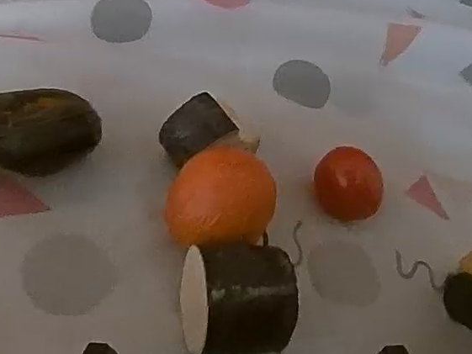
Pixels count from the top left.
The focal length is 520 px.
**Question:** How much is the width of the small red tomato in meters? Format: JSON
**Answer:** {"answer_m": 0.028}

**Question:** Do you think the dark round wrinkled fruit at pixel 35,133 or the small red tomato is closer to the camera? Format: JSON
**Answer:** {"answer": "dark round wrinkled fruit"}

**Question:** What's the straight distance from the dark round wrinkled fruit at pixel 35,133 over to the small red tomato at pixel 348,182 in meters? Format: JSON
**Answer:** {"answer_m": 0.119}

